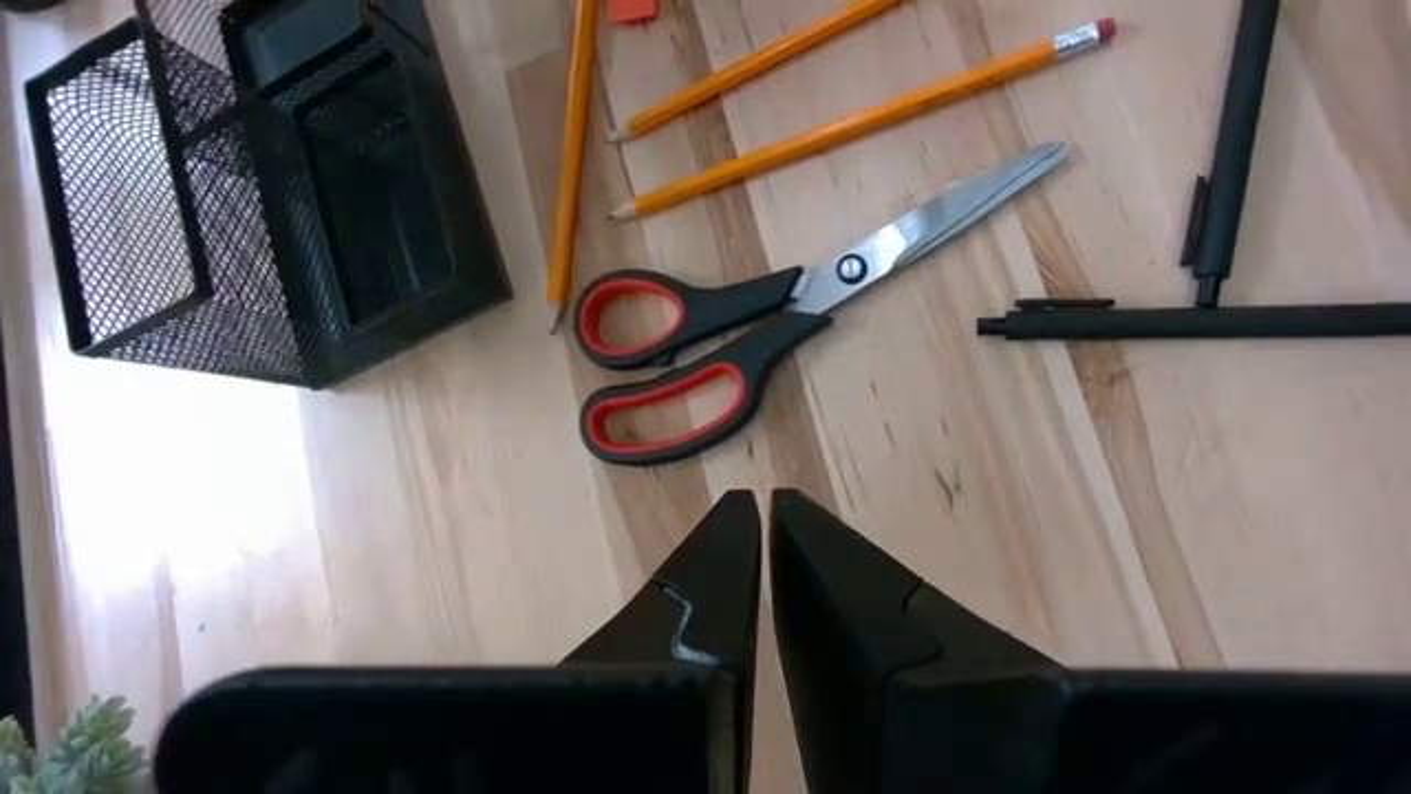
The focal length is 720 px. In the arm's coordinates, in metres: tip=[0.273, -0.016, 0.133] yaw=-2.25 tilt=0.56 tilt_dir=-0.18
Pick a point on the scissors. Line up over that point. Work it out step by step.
Scissors: pixel (796, 294)
Spot straight below the gripper: (864, 514)
Offset right in the image ≈ -0.020 m
Offset up in the image ≈ 0.078 m
Image right, in the arm's axes = (cos(yaw), sin(yaw)) = (cos(-2.25), sin(-2.25)) = (-0.628, -0.778)
Image up, in the arm's axes = (-sin(yaw), cos(yaw)) = (0.778, -0.628)
Move = offset right × image right + offset up × image up = -0.020 × (-0.628, -0.778) + 0.078 × (0.778, -0.628) = (0.073, -0.033) m
Target = tip + move = (0.273, -0.016) + (0.073, -0.033) = (0.346, -0.049) m
Distance to move = √(0.073² + (-0.033)²) = 0.080 m
Lined up before the move (within 0.02 m)? 0.080 ≥ 0.02, so no
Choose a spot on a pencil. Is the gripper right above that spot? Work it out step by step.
Pencil: pixel (1085, 36)
Spot straight below the gripper: (864, 514)
Offset right in the image ≈ 0.079 m
Offset up in the image ≈ 0.158 m
Image right, in the arm's axes = (cos(yaw), sin(yaw)) = (cos(-2.25), sin(-2.25)) = (-0.628, -0.778)
Image up, in the arm's axes = (-sin(yaw), cos(yaw)) = (0.778, -0.628)
Move = offset right × image right + offset up × image up = 0.079 × (-0.628, -0.778) + 0.158 × (0.778, -0.628) = (0.073, -0.161) m
Target = tip + move = (0.273, -0.016) + (0.073, -0.161) = (0.346, -0.177) m
Distance to move = √(0.073² + (-0.161)²) = 0.177 m
Lined up (within 0.02 m)? 0.177 ≥ 0.02, so no
